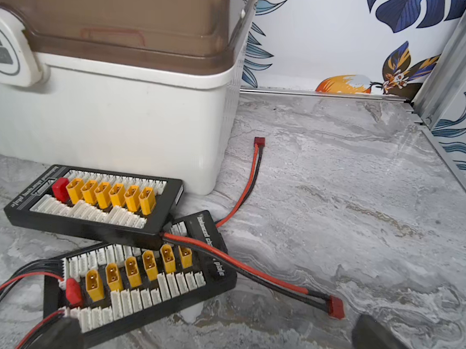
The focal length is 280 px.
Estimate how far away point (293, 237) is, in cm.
26.3
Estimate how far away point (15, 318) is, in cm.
20.5
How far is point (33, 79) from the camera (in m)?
0.21
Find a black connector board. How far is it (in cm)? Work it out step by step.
Position in the image: (207, 269)
Endpoints: (121, 247), (151, 322)
Size in pixels = √((151 - 121)² + (322 - 247)²) = 81 px
True size ≈ 6.0 cm
Depth = focal length · true size / size in pixels = 280 · 6.0 / 81 = 20.7 cm
